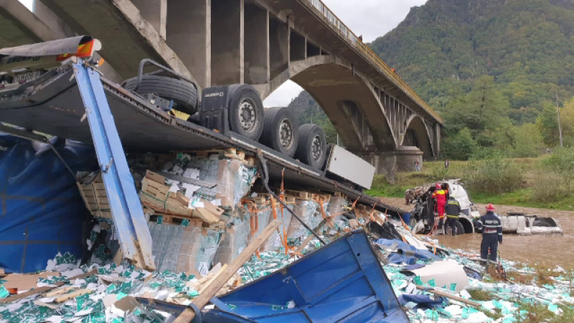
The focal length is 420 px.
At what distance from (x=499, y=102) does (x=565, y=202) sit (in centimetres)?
3114

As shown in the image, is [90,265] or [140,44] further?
[140,44]

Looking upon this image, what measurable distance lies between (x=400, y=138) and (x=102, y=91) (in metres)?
30.5

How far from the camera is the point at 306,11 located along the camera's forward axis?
14789 millimetres

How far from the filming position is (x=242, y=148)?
5512 mm

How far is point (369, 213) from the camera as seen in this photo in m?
9.70

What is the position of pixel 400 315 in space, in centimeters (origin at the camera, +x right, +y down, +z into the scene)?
(104, 142, 392)

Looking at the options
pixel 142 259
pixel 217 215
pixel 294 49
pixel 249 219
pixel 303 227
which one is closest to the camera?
pixel 142 259

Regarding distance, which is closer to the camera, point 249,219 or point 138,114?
point 138,114

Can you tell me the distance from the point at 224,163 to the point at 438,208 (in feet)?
30.3

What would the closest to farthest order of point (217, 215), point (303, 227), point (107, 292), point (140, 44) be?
point (107, 292), point (217, 215), point (303, 227), point (140, 44)

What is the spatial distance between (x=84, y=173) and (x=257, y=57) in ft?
29.5

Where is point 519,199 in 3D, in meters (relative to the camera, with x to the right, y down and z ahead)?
(12.23, 2.02, 22.33)

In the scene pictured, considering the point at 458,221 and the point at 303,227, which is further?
the point at 458,221

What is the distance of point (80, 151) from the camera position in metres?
5.86

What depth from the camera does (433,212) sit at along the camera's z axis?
12.9 meters

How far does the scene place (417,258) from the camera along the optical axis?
6945mm

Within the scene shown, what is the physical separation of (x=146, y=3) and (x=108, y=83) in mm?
6375

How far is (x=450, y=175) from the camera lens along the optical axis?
29.3 m

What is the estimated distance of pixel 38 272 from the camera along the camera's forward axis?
4.75 meters

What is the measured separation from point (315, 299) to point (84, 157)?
3876 mm

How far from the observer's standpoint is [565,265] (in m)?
8.76

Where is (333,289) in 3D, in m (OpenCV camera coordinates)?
(0.41, 1.13, 3.74)
